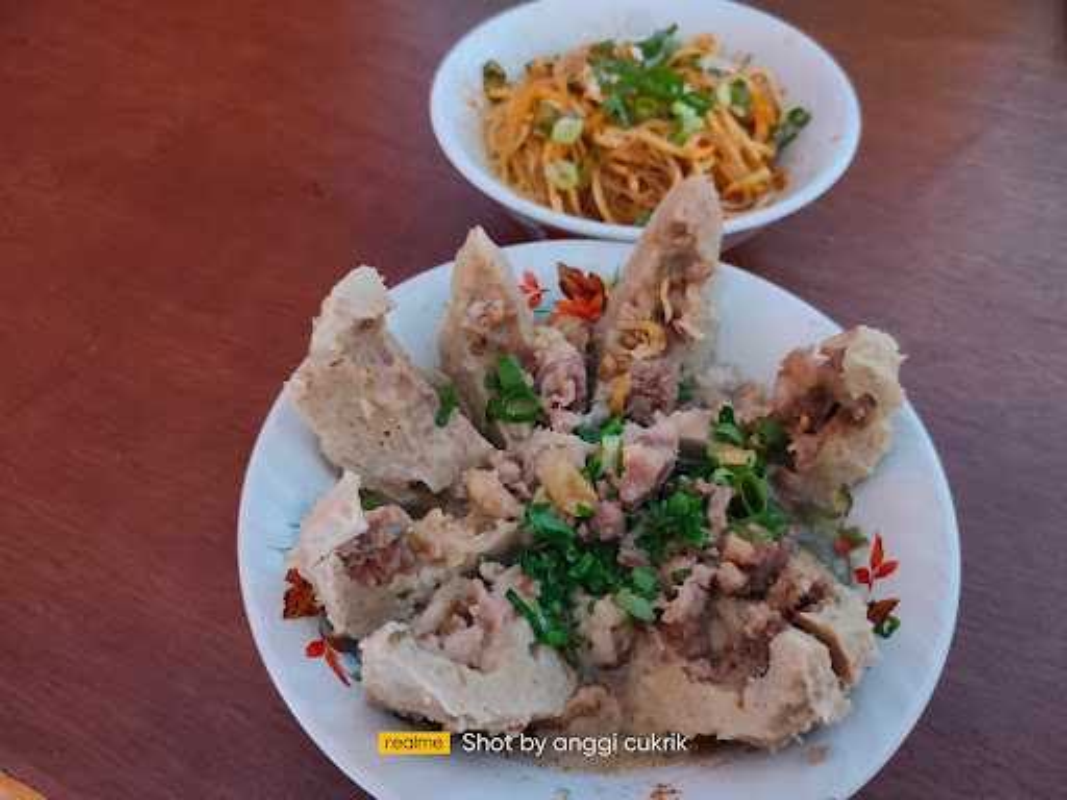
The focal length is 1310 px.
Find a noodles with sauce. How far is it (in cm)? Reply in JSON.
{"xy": [638, 128], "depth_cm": 49.1}
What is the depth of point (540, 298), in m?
0.402
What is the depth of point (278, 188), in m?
0.518
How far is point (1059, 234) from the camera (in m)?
0.497
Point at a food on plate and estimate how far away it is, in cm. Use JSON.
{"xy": [594, 503], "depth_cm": 33.9}
